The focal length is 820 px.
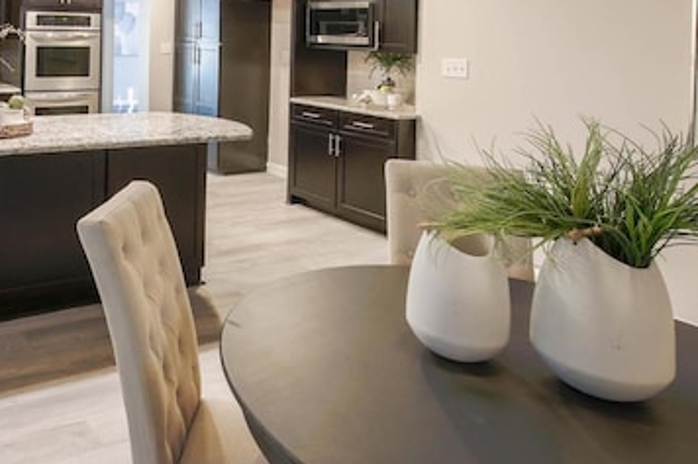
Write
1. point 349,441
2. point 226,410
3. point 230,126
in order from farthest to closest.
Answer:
point 230,126 > point 226,410 > point 349,441

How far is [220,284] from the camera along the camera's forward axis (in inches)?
181

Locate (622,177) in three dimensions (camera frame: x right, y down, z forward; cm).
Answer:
(45, -9, 144)

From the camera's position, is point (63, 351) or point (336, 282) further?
point (63, 351)

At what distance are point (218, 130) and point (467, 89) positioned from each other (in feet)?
6.67

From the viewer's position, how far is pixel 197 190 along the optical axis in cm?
439

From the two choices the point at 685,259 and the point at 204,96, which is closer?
the point at 685,259

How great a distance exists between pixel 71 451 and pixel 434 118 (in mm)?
3962

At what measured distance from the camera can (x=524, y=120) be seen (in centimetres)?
528

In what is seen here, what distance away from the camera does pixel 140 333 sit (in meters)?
1.49

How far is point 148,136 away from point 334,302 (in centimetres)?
237

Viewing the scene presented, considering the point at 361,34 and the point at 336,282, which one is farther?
the point at 361,34

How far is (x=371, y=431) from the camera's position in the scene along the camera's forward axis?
4.17 ft

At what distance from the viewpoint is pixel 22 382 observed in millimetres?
3091

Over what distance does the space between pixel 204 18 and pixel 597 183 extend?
276 inches

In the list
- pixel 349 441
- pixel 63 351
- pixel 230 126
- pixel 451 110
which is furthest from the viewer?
pixel 451 110

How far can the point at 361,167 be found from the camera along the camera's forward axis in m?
6.23

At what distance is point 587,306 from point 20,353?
8.88ft

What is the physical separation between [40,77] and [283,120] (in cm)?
240

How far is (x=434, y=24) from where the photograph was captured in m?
5.85

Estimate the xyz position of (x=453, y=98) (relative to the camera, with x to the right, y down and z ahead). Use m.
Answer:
(0.69, -0.90, 5.77)

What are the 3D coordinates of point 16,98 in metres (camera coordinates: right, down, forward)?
(-1.67, -0.67, 4.00)

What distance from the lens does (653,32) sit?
452cm
